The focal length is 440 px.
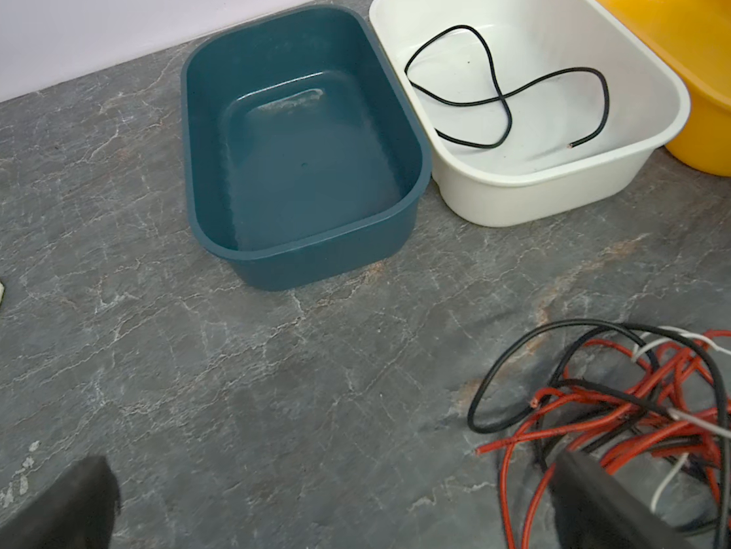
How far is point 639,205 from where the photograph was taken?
0.332m

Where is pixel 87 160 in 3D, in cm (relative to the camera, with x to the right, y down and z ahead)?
(-28.0, -10.7, 41.1)

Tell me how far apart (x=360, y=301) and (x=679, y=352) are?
182mm

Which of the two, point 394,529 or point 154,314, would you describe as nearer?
point 394,529

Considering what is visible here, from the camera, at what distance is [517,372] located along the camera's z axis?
28.4 centimetres

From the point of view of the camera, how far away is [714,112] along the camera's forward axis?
29.3 centimetres

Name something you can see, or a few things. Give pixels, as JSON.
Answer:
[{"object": "cable", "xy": [493, 92]}]

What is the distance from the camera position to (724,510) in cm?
21.5

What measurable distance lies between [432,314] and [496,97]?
0.201 metres

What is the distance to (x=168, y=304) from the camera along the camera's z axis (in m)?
0.326

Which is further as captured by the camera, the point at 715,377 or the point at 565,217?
the point at 565,217

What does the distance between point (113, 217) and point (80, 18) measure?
27.5 cm

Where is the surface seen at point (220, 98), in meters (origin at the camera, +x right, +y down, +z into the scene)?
(-0.141, -0.159, 0.402)

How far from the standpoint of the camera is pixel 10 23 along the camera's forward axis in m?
0.447

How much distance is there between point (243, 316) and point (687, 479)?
268 millimetres

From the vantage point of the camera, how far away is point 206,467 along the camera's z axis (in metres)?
0.271

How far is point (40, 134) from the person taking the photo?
1.440ft
